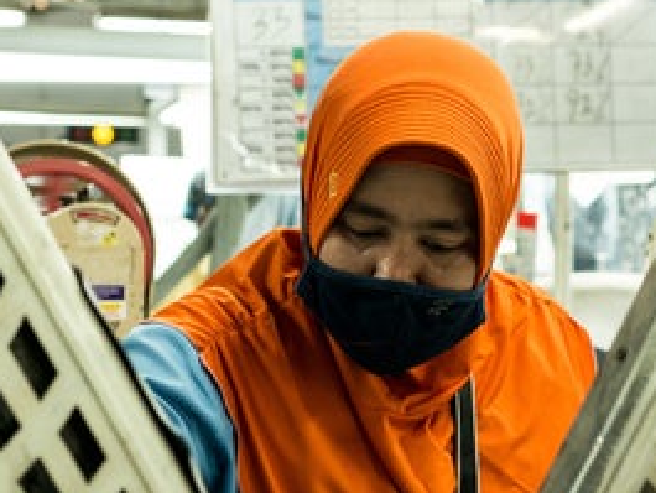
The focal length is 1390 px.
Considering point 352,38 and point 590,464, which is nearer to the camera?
point 590,464

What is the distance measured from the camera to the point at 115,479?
0.76 m

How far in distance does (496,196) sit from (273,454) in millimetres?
344

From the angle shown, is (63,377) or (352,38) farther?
(352,38)

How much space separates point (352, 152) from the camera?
1.35 metres

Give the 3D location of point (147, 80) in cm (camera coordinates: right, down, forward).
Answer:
(-83, -76, 642)

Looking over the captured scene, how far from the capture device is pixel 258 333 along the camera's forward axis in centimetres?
145

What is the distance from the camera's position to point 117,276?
9.97 feet

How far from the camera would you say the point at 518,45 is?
9.51 feet

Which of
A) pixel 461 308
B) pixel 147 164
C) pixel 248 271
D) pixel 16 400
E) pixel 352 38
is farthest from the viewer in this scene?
pixel 147 164

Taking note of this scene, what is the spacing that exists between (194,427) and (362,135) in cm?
32

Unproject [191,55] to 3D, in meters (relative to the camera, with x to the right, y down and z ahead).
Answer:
(-0.60, -0.83, 6.15)

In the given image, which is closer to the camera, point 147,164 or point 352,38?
point 352,38

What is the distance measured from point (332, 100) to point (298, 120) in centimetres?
128

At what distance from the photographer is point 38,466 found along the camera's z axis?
0.76 m

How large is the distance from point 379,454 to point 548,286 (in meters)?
3.77

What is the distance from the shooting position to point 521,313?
1.60 metres

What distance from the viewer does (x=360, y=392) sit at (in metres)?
1.40

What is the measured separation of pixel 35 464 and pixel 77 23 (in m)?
5.50

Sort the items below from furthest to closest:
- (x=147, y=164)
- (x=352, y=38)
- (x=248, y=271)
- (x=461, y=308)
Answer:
(x=147, y=164) → (x=352, y=38) → (x=248, y=271) → (x=461, y=308)

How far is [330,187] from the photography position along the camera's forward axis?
1.38m

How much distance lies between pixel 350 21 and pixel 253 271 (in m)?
1.27

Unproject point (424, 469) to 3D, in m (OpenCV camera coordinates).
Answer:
(0.10, 0.22, 1.39)
